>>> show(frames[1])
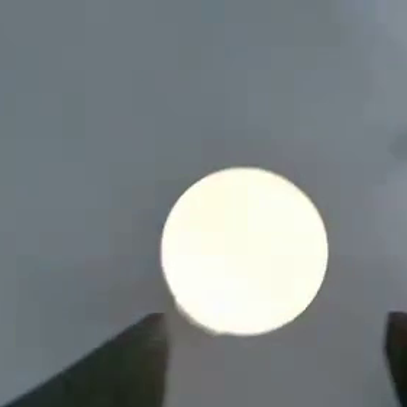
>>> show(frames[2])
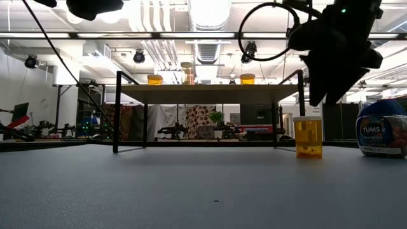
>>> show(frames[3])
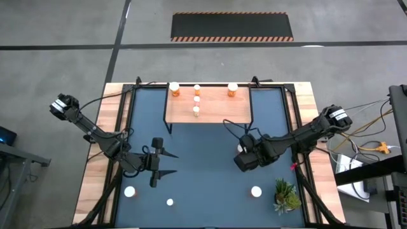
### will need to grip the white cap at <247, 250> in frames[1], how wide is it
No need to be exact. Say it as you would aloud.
five centimetres

